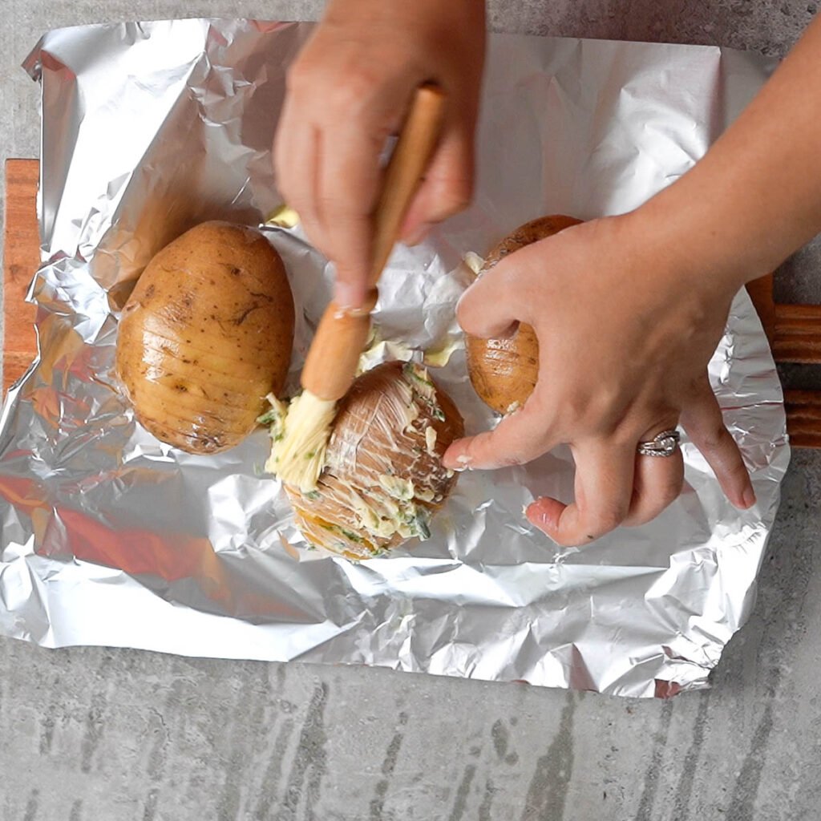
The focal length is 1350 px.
- Determine the physical width of the potato at (207, 337).
- 3.0 inches.
- What is the distance between the camera and the potato at (207, 337)?
- 22.9 inches.
